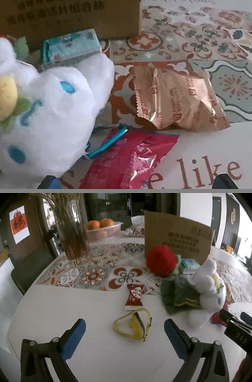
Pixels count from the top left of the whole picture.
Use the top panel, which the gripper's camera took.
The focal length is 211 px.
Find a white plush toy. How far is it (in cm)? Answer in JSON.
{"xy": [44, 115], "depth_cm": 10.8}
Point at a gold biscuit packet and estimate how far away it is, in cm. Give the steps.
Pixel: (177, 102)
Edges: (179, 128), (181, 72)
Apparent size = √((181 - 179)² + (128 - 72)²) = 56 px
Real size ≈ 4.7 cm
Distance = focal length × real size / apparent size = 211 × 4.7 / 56 = 17.7 cm
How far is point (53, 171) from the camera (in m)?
0.114
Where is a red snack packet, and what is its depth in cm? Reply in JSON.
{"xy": [129, 173], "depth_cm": 12.9}
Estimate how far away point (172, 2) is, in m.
0.382
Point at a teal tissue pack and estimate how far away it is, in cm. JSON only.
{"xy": [71, 46], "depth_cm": 22.1}
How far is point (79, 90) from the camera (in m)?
0.125
